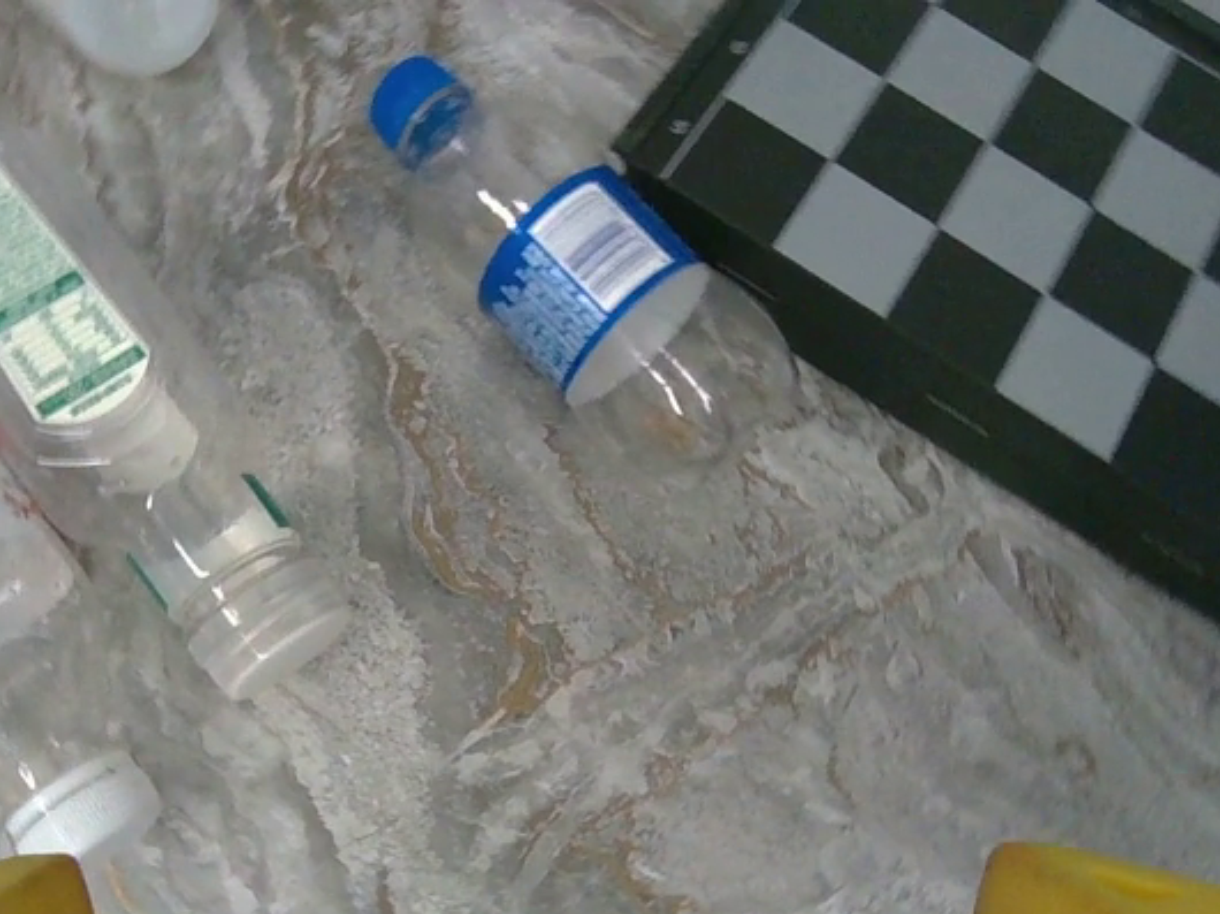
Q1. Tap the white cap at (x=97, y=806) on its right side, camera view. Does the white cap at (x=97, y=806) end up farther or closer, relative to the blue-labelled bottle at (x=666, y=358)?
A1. Farther.

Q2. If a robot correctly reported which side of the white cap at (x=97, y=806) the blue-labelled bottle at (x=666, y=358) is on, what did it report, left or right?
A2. Right.

